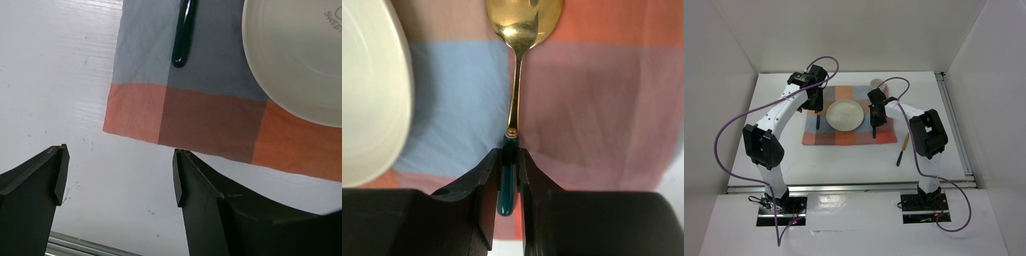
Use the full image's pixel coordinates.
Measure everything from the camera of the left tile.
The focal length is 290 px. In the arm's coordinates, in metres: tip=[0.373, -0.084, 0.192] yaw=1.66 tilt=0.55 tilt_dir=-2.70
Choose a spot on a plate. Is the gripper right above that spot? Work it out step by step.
Plate: pixel (315, 38)
Where the gripper would land: (158, 81)
Gap right in the image ≈ 0.139 m
Gap up in the image ≈ 0.048 m
Image right, in the arm's axes = (cos(yaw), sin(yaw)) = (cos(1.66), sin(1.66)) = (-0.089, 0.996)
Image up, in the arm's axes = (-sin(yaw), cos(yaw)) = (-0.996, -0.089)
Move = gap right · image right + gap up · image up = 0.139 · (-0.089, 0.996) + 0.048 · (-0.996, -0.089) = (-0.060, 0.134) m
Target = tip + move = (0.373, -0.084) + (-0.060, 0.134) = (0.313, 0.050) m
Length of the move = √((-0.060)² + 0.134²) = 0.147 m
Lined up (within 0.02 m)? 0.147 ≥ 0.02, so no
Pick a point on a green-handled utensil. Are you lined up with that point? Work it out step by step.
Green-handled utensil: pixel (183, 27)
Where the gripper would land: (158, 81)
Gap right in the image ≈ 0.023 m
Gap up in the image ≈ 0.055 m
Image right, in the arm's axes = (cos(yaw), sin(yaw)) = (cos(1.66), sin(1.66)) = (-0.089, 0.996)
Image up, in the arm's axes = (-sin(yaw), cos(yaw)) = (-0.996, -0.089)
Move = gap right · image right + gap up · image up = 0.023 · (-0.089, 0.996) + 0.055 · (-0.996, -0.089) = (-0.057, 0.018) m
Target = tip + move = (0.373, -0.084) + (-0.057, 0.018) = (0.316, -0.066) m
Length of the move = √((-0.057)² + 0.018²) = 0.060 m
Lined up (within 0.02 m)? 0.060 ≥ 0.02, so no
